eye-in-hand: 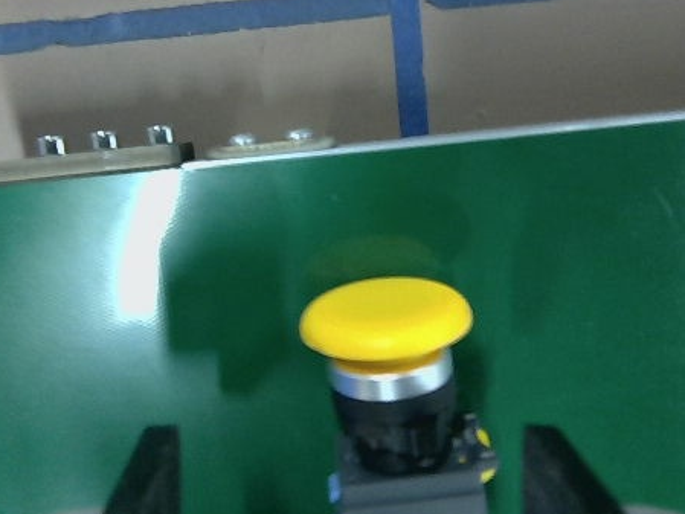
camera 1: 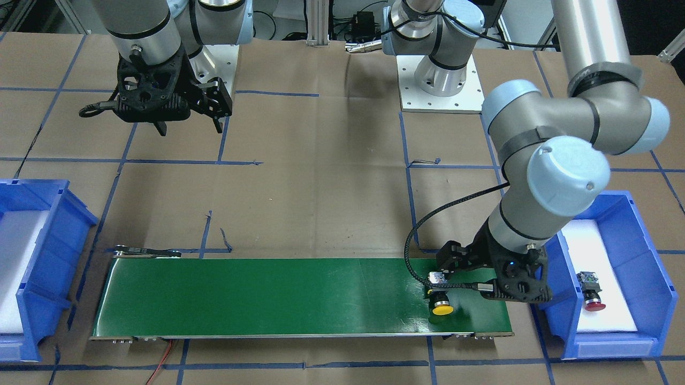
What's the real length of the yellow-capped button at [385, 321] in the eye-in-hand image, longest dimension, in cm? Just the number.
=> 4.3
